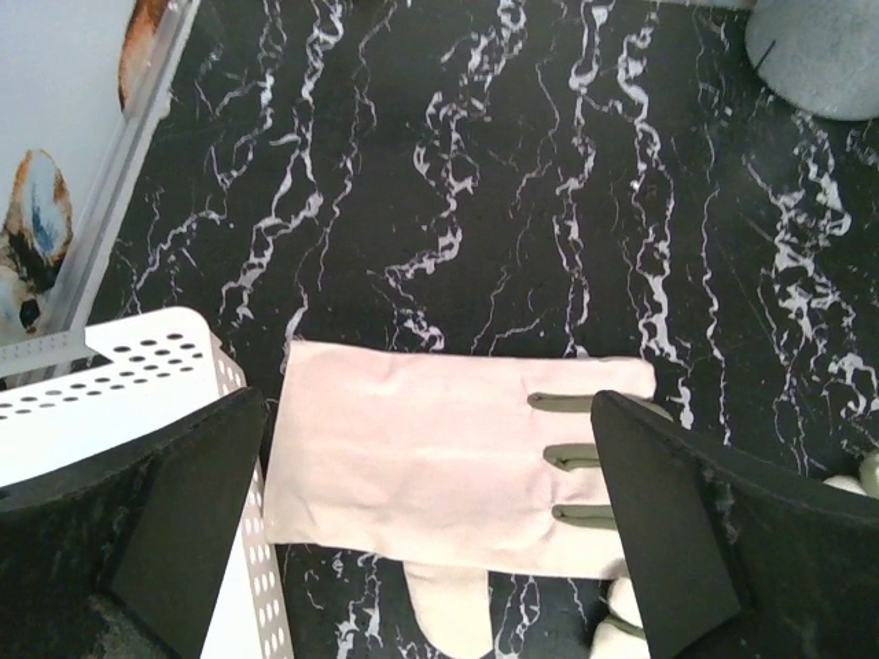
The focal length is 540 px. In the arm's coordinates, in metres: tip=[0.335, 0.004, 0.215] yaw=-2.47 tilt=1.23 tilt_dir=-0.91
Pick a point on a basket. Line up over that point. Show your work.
Basket: at (166, 370)
Spot straight below the gripper: (421, 473)
Offset right in the image ≈ -0.158 m
Offset up in the image ≈ 0.058 m
Image right, in the arm's axes = (cos(yaw), sin(yaw)) = (cos(-2.47), sin(-2.47)) = (-0.783, -0.622)
Image up, in the arm's axes = (-sin(yaw), cos(yaw)) = (0.622, -0.783)
Move = offset right · image right + offset up · image up = -0.158 · (-0.783, -0.622) + 0.058 · (0.622, -0.783) = (0.160, 0.053) m
Target = tip + move = (0.335, 0.004) + (0.160, 0.053) = (0.495, 0.057) m
Distance to move = √(0.160² + 0.053²) = 0.169 m
Lined up before the move (within 0.02 m)? 0.169 ≥ 0.02, so no
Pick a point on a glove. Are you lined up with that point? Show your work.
Glove: at (447, 466)
Spot straight below the gripper: (421, 473)
Offset right in the image ≈ 0.015 m
Offset up in the image ≈ 0.005 m
Image right, in the arm's axes = (cos(yaw), sin(yaw)) = (cos(-2.47), sin(-2.47)) = (-0.783, -0.622)
Image up, in the arm's axes = (-sin(yaw), cos(yaw)) = (0.622, -0.783)
Move = offset right · image right + offset up · image up = 0.015 · (-0.783, -0.622) + 0.005 · (0.622, -0.783) = (-0.009, -0.013) m
Target = tip + move = (0.335, 0.004) + (-0.009, -0.013) = (0.326, -0.009) m
Distance to move = √((-0.009)² + (-0.013)²) = 0.016 m
Lined up (within 0.02 m)? 0.016 < 0.02, so yes
